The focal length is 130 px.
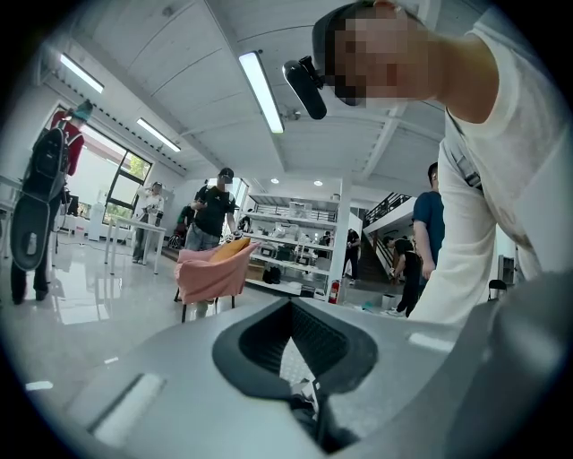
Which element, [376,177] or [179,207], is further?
[179,207]

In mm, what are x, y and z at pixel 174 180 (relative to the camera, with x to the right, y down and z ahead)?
(-3888, -1699, 3669)

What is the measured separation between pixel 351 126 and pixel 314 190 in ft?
11.623

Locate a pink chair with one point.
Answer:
(210,274)

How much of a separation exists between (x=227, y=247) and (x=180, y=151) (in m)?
3.788

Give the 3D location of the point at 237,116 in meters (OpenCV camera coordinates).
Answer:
(-0.864, -1.952, 1.847)

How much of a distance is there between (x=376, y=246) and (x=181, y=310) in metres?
6.785

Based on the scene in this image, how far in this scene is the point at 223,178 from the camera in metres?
1.437

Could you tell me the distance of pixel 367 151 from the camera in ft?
6.931

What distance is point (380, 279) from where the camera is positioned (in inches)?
174.73

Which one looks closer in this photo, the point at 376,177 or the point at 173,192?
the point at 376,177

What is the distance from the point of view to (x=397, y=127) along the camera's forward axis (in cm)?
140.5

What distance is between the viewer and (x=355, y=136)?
6.118 ft

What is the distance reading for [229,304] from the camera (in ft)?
5.371

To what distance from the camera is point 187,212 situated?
426.4 centimetres

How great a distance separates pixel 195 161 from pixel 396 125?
4.859 m

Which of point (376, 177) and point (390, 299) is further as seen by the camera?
point (376, 177)

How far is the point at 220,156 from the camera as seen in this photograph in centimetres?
307.4
